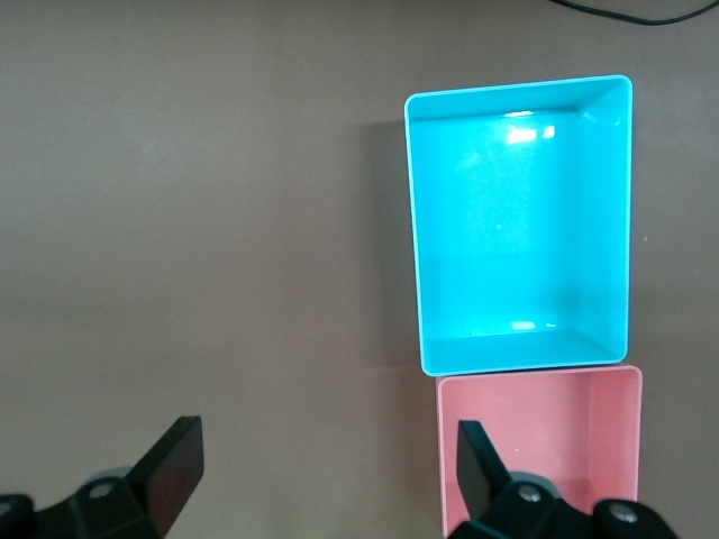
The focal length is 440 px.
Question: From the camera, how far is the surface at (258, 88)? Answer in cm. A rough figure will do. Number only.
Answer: 56

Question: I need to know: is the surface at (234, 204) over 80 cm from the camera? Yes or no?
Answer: No.

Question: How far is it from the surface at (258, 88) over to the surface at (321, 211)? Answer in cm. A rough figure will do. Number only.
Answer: 18

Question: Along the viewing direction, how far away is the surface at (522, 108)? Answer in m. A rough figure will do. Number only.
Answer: 0.54

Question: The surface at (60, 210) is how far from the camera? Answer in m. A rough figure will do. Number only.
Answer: 0.59

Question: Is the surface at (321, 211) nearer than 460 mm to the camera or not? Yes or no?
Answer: No.

